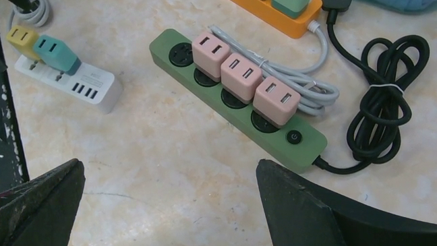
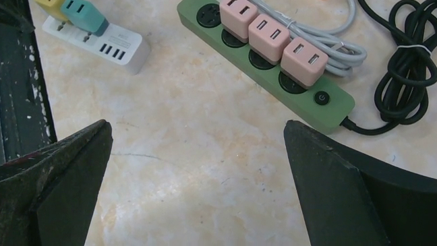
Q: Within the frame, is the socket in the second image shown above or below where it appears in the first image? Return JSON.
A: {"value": "above"}
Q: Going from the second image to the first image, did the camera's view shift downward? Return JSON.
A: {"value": "no"}
